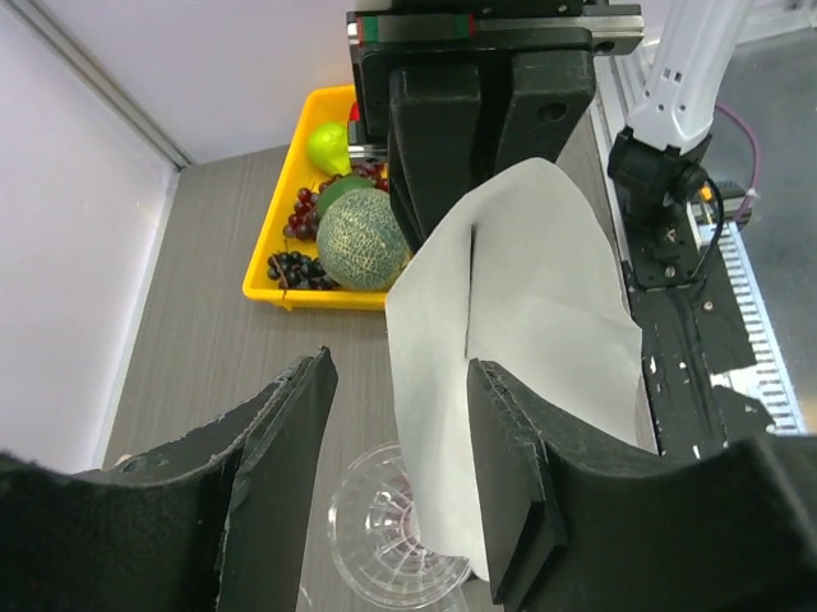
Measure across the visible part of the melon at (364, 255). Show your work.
Physical span ≈ 11.3 cm
Opposite edges: (341, 196), (379, 290)
Span in pixels = √((379 − 341)² + (290 − 196)²) = 101 px
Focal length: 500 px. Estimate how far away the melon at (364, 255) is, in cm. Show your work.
Depth = focal length × physical span ÷ span in pixels = 500 × 11.3 ÷ 101 = 55.9 cm
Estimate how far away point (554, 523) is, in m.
0.069
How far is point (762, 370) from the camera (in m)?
0.496
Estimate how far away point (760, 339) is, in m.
0.509
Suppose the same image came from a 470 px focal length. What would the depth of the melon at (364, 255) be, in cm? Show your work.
Depth = focal length × physical span ÷ span in pixels = 470 × 11.3 ÷ 101 = 52.6 cm
